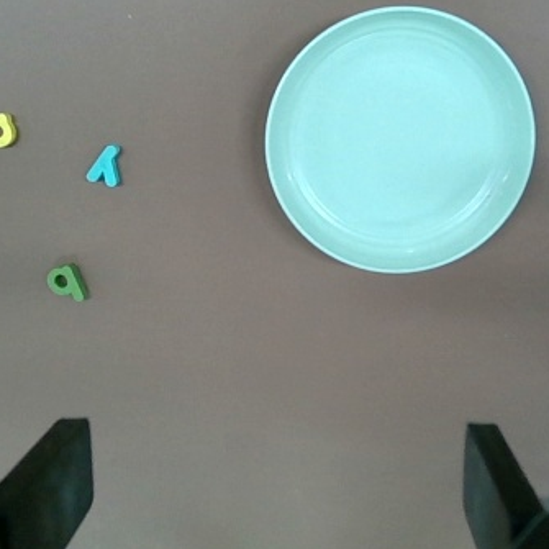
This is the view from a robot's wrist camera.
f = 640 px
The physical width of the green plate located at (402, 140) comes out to 20 cm.
